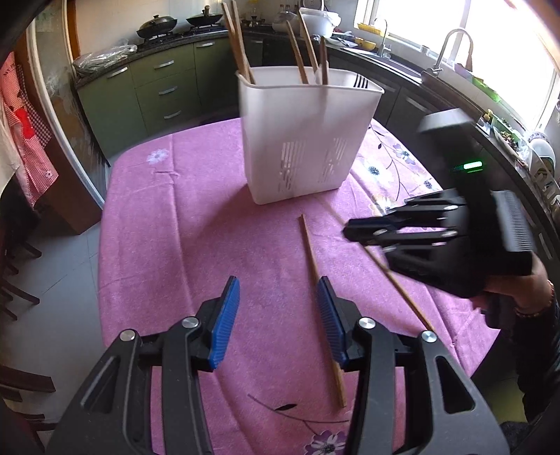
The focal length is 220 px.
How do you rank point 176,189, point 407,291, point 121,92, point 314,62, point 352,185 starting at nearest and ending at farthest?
point 314,62 < point 407,291 < point 176,189 < point 352,185 < point 121,92

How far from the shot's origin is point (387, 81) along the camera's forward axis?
65.0cm

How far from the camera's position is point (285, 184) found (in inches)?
9.91

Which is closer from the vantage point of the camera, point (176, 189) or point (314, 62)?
point (314, 62)

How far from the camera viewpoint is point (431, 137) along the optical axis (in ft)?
0.261

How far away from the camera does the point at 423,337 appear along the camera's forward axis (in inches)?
2.48

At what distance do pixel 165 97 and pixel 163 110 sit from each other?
0.108 m

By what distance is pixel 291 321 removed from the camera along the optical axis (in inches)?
7.91

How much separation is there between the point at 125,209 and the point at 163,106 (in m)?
1.498

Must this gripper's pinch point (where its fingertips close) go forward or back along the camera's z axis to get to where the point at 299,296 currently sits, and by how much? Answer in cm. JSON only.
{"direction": "forward", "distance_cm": 8.4}

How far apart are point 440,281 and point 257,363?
0.556ft

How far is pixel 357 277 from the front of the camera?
230 mm

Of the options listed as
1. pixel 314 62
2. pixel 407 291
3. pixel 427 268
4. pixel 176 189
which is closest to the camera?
pixel 427 268

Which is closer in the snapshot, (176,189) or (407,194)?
(176,189)

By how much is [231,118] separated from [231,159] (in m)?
1.546

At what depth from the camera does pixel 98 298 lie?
7.28 inches

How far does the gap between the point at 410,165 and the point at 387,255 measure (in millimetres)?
316

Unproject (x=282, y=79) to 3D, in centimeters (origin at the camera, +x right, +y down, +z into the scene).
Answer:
(0.5, -15.7, 18.6)

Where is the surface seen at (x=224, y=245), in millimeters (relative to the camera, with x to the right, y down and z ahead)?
(-61, 18, 241)

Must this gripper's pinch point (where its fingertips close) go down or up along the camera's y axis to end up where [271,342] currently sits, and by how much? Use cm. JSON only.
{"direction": "down", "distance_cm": 7.4}

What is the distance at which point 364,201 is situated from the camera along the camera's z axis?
294 millimetres

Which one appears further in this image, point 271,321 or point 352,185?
point 352,185

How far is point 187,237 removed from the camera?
0.242 m

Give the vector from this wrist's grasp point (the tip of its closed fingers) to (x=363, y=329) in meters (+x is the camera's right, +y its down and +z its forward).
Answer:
(0.034, 0.004, -0.057)

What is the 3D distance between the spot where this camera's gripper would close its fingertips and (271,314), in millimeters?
88

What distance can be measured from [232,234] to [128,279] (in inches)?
5.54

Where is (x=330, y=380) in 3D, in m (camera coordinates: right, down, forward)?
(0.052, 0.148, 0.168)
